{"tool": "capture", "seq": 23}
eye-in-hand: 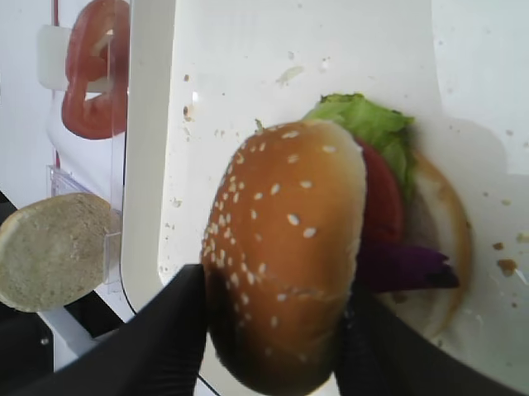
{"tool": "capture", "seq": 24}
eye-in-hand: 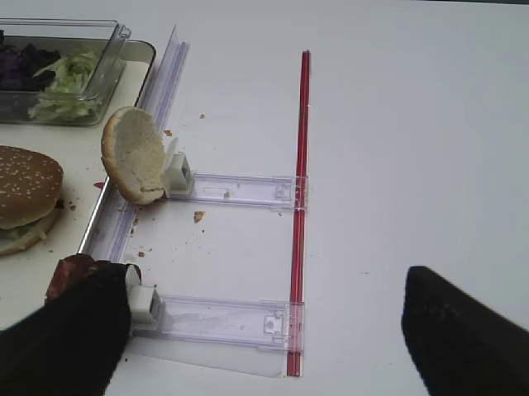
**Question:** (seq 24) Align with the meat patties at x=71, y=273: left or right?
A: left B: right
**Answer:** A

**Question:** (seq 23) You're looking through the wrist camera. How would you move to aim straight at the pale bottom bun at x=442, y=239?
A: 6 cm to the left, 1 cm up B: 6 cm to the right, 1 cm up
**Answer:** B

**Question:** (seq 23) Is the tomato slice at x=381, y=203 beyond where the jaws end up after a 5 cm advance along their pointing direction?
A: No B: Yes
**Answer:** A

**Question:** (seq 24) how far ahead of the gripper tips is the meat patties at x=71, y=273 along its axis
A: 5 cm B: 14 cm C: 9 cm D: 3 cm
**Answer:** B

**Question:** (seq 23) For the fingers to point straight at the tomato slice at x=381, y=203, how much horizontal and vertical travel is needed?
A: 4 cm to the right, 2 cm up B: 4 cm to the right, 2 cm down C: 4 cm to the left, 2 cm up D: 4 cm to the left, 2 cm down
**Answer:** A

